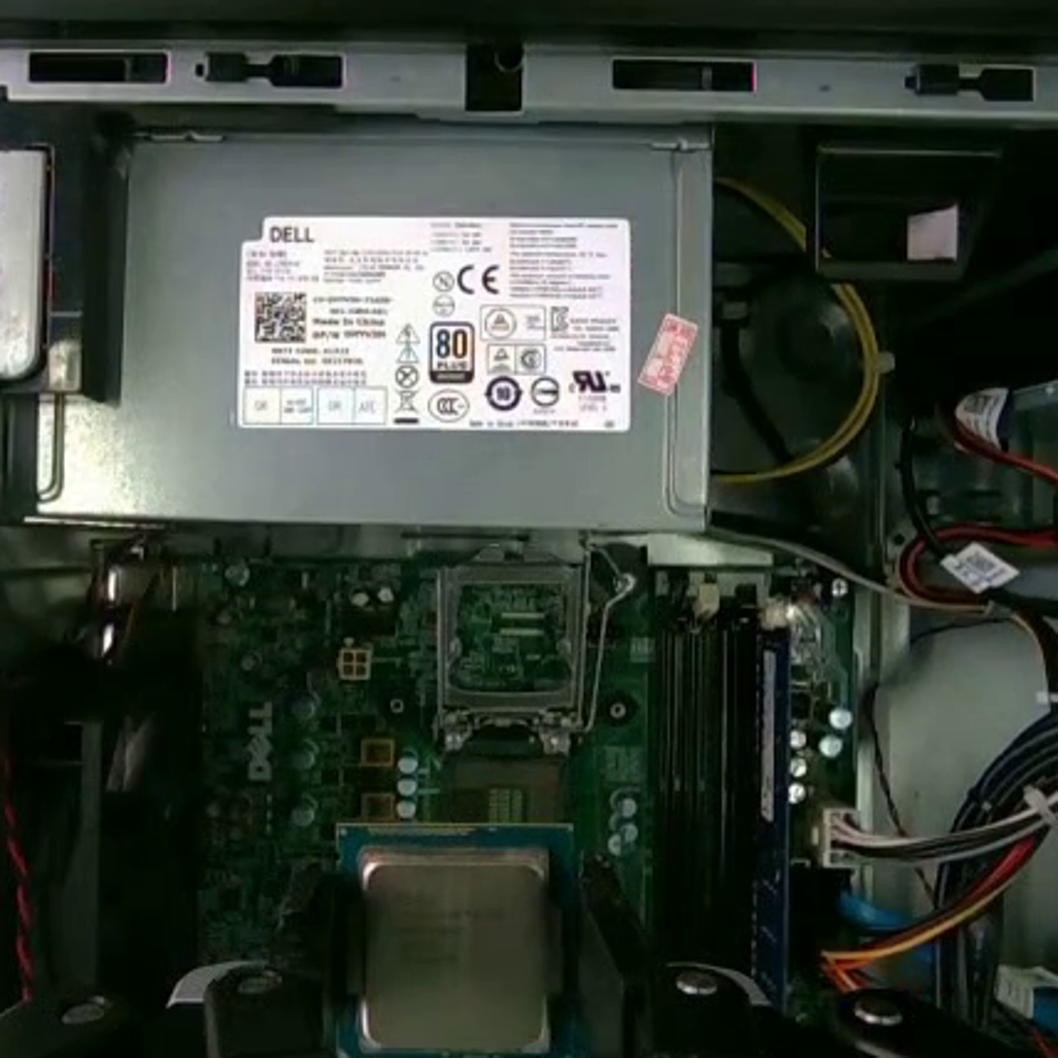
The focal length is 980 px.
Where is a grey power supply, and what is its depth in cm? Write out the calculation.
Pixel: (414, 330)
Edges: (126, 325), (658, 331)
Apparent size = sqrt((658 - 126)^2 + (331 - 325)^2) = 532 px
True size: about 10.5 cm
Distance from the camera = focal length * true size / apparent size = 980 * 10.5 / 532 = 19.3 cm
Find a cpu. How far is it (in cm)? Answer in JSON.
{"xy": [451, 940], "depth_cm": 15.1}
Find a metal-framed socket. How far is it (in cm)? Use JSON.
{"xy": [512, 643], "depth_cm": 33.2}
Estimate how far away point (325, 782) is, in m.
0.332
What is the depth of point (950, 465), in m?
0.335
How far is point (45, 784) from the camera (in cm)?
19.3
